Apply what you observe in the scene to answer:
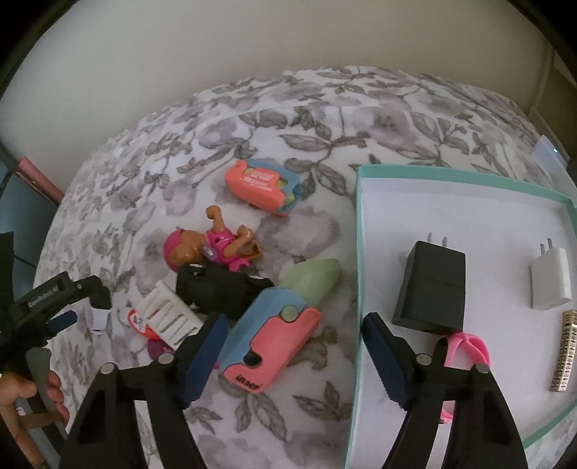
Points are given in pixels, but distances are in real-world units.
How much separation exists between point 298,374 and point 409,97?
344 millimetres

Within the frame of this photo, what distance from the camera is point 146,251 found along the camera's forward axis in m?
0.208

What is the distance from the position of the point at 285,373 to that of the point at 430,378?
0.337 feet

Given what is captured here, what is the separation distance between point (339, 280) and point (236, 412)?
12.6cm

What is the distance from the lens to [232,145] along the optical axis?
0.774 ft

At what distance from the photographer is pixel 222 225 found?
165 mm

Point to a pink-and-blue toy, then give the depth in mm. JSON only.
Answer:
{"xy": [271, 343], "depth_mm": 124}

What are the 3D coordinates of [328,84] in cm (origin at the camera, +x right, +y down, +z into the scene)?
(5.3, -25.3, 25.6)

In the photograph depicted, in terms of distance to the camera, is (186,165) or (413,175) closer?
(413,175)

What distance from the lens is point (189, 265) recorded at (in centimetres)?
14.5

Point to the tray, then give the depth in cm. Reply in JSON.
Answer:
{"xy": [359, 253], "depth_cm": 12.6}

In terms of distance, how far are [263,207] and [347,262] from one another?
0.081m

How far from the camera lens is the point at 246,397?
0.135 metres

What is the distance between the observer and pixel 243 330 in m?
0.124

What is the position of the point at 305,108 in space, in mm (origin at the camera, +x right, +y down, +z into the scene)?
(16, -169, 217)

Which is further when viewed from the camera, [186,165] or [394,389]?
[186,165]

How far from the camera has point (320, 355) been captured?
13.7 cm

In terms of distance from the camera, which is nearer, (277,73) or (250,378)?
(250,378)

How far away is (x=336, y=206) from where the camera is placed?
0.175 m
